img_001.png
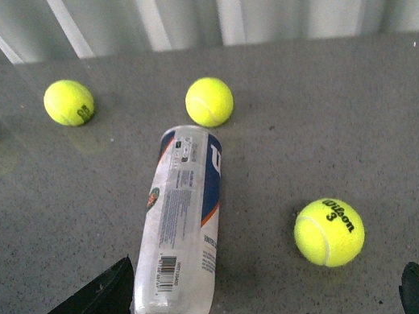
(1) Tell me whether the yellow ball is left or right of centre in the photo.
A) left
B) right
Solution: B) right
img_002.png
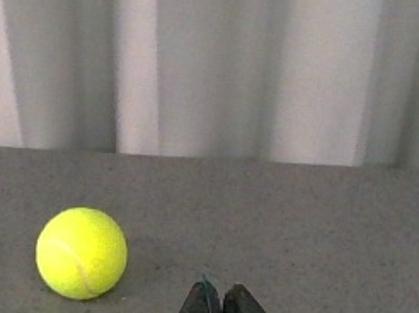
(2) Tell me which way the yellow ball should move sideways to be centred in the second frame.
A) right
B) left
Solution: A) right
